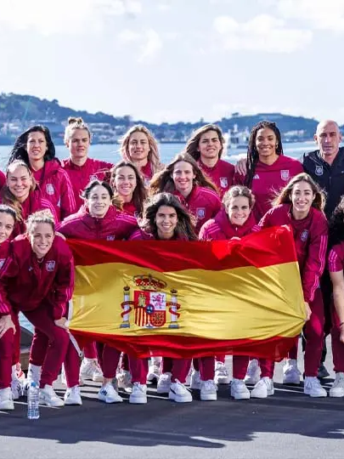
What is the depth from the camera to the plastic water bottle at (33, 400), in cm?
795.7
